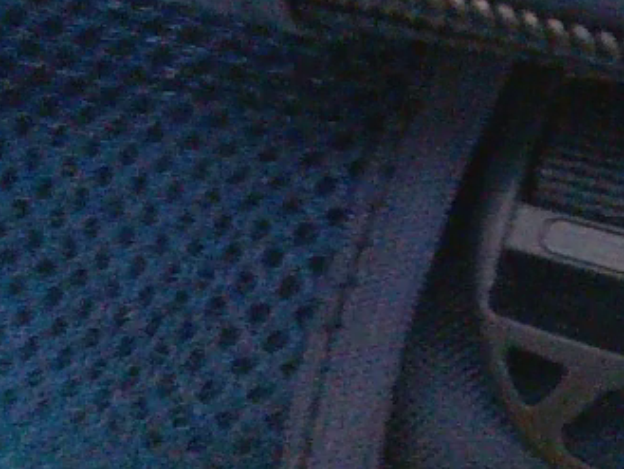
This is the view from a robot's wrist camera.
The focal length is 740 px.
(1) please estimate depth for point 200,130
Solution: 76 mm
(2) Report the point-to-point distance between point 200,130 and point 547,187.
Solution: 35 mm
(3) Tell me how far into the scene point 183,84 sits, measured from the camera.
Solution: 77 mm
